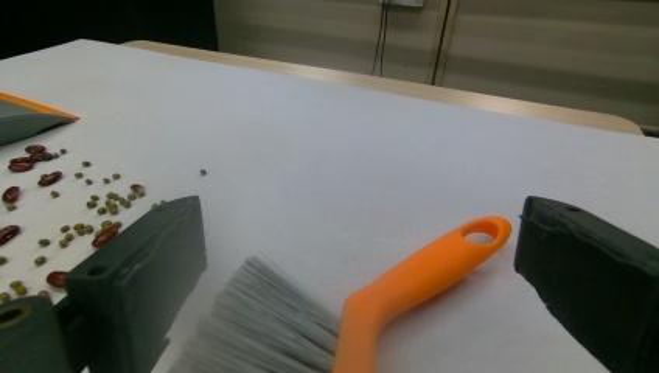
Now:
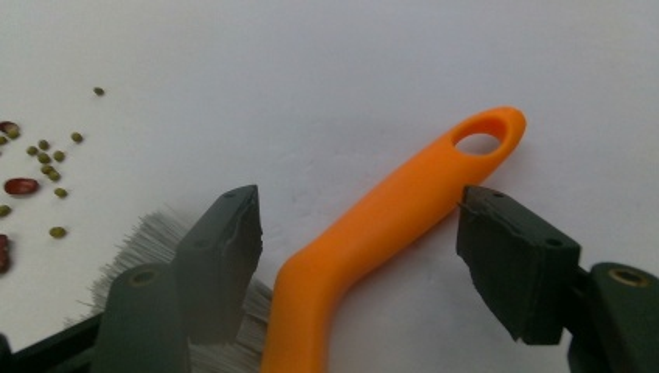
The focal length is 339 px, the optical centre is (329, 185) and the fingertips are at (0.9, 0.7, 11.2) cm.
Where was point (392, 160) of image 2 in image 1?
[416, 245]
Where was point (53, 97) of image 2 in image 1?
[170, 172]
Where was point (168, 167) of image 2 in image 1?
[257, 229]
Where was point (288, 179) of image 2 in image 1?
[342, 249]
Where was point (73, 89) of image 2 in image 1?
[186, 168]
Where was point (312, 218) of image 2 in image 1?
[360, 276]
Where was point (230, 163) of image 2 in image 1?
[300, 233]
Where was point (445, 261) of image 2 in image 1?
[455, 316]
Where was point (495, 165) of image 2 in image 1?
[491, 253]
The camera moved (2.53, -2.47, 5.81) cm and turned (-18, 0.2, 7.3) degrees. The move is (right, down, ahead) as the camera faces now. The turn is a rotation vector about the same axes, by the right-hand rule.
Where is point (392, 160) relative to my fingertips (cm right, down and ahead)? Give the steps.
In image 1: (416, 245)
Lens distortion: small
Without the rotation = (416, 245) rotated by (18, -0.2, -7.3) degrees = (415, 126)
Disparity in y = 126 - 160 = -34 px
Pixels from centre = 126 - 185 = -59 px
Depth = (focal length · move down - pixels from centre · move ahead) / disparity = (339 · (-2.47) - (-59) · 5.81) / (-34) = (-837.33 - (-342.79)) / (-34) = -494.54 / (-34) = 14.5 cm
Right of the camera = (x - centre x) · depth / focal length = (392 - 329) · 14.5 / 339 = 2.7 cm
Down from the camera = (y - centre y) · depth / focal length = (160 - 185) · 14.5 / 339 = -1.1 cm
From the fingertips = (right, down, depth) - fingertips = (2.7, -1.1, 14.5) - (0.9, 0.7, 11.2) = (1.8, -1.8, 3.3) cm
Is that point where the fingertips would close? no
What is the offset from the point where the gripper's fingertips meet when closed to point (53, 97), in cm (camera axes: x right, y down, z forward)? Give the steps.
In image 1: (170, 172)
Lens distortion: small
Without the rotation = (170, 172) rotated by (18, -0.2, -7.3) degrees = (152, 83)
Disparity in x = 152 - 53 = 99 px
Pixels from centre = 152 - 329 = -177 px
Depth = (focal length · move right - pixels from centre · move ahead) / disparity = (339 · 2.53 - (-177) · 5.81) / 99 = (857.67 - (-1028.37)) / 99 = 1886.04 / 99 = 19.1 cm
Right of the camera ≈ -15.7 cm
Down from the camera ≈ -5.1 cm
From the fingertips = (right, down, depth) - fingertips = (-15.7, -5.1, 19.1) - (0.9, 0.7, 11.2) = (-16.6, -5.8, 7.9) cm
Is that point where the fingertips would close? no
